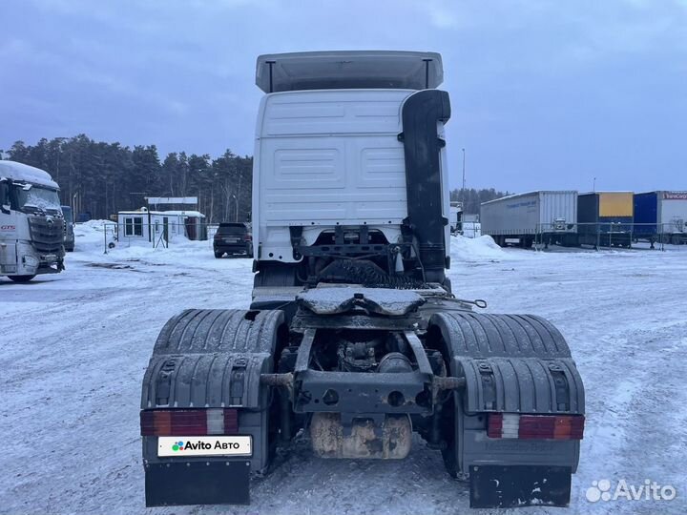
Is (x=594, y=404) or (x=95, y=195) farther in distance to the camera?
(x=95, y=195)

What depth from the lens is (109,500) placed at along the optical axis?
11.0 feet

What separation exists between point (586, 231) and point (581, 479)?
114 feet

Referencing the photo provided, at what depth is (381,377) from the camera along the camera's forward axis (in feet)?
9.66

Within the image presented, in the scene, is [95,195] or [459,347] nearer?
[459,347]

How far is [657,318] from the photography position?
33.0 ft

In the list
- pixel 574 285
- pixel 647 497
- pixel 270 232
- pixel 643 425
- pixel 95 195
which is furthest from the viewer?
pixel 95 195

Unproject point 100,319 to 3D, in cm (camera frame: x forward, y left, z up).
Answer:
(986, 434, -112)

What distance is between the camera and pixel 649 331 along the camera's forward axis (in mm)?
8797

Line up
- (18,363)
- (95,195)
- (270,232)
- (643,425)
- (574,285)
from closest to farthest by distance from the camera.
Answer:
(643,425) → (270,232) → (18,363) → (574,285) → (95,195)

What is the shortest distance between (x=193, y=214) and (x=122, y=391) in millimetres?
38549

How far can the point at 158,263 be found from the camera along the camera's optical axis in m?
24.5

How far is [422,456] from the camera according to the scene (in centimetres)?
393

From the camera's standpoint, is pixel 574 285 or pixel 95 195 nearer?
pixel 574 285

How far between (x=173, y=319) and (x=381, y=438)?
154 centimetres

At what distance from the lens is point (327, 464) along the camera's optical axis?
3.79 metres

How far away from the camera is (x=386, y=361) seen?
3.27 meters

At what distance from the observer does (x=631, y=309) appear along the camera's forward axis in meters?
11.0

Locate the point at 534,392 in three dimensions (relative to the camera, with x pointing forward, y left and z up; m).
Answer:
(2.95, -1.02, -0.72)

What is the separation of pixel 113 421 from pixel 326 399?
8.89 ft

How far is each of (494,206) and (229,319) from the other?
135 feet

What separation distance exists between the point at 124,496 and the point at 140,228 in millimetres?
37282

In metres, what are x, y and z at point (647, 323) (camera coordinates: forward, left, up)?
(9.46, -5.21, -1.14)
